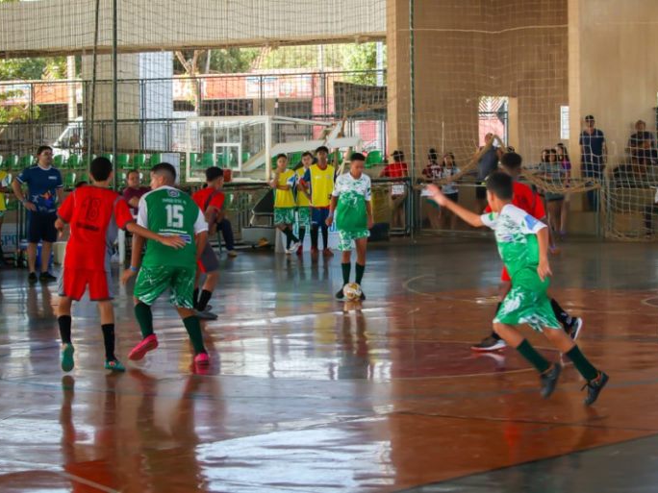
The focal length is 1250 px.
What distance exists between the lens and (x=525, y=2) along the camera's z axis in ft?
112

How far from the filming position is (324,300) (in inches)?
617

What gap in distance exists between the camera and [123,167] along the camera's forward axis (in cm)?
3289

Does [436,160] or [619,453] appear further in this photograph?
[436,160]

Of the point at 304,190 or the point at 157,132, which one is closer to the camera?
the point at 304,190

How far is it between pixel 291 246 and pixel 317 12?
12209 mm

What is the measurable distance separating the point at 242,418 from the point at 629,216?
20601 millimetres

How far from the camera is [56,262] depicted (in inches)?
867

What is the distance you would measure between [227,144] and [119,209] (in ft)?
66.4

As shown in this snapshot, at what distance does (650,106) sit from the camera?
31257 mm

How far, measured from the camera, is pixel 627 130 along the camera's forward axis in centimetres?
3065

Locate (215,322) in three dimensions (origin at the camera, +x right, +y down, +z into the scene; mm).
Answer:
(-1239, 826, 13574)

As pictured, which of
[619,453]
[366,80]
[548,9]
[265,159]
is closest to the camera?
[619,453]

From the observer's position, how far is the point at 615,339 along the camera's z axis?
38.7ft

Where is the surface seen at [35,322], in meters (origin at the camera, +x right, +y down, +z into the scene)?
(-3.26, 0.84, 13.87)

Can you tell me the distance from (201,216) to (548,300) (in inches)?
123

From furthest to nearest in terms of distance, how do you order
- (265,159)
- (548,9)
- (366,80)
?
1. (366,80)
2. (548,9)
3. (265,159)

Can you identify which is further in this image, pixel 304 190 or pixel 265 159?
pixel 265 159

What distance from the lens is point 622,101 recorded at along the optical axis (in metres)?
30.5

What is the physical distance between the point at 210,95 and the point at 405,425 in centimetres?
4010

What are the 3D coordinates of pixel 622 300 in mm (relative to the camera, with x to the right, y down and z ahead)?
(3590, 658, 15239)

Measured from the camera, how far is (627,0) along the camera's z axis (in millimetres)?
30727

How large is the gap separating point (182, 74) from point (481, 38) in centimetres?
3616
